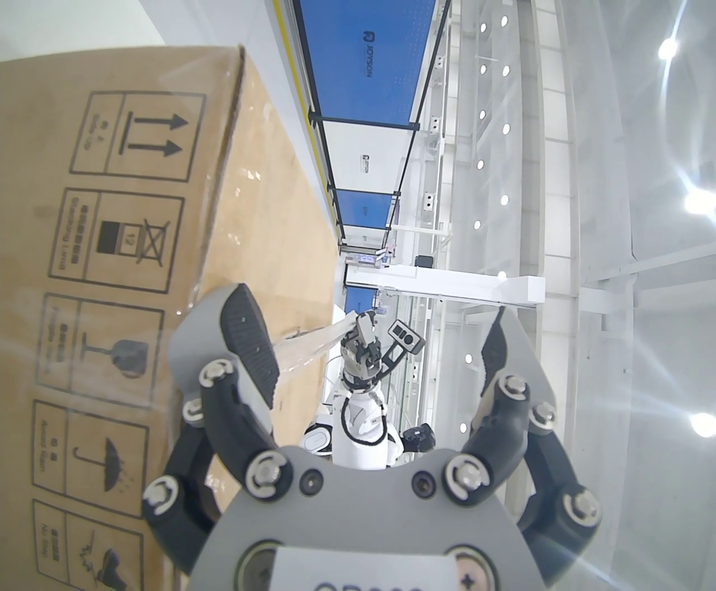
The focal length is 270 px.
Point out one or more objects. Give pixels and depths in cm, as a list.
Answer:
- box (112,223): 8.8 cm

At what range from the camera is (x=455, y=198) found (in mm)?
6381

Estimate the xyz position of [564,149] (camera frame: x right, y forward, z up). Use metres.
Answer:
(3.486, 4.474, 2.573)

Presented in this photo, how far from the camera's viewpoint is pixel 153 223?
0.088 meters

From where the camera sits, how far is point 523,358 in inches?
3.68

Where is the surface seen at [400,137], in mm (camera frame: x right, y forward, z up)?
(406, 3071, 1844)

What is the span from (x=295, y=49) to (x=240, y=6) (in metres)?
0.948

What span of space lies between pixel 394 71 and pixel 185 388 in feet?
9.777

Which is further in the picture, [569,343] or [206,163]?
[569,343]

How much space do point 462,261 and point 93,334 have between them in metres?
6.853

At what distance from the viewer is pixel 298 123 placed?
101.90 inches

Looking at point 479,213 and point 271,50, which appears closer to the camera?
point 271,50

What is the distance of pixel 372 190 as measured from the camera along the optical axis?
4.297 metres

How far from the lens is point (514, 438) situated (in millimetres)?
69

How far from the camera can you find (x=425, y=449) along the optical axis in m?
1.973

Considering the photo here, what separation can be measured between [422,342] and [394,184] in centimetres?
396.9

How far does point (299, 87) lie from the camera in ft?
8.027

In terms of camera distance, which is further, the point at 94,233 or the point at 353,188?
the point at 353,188
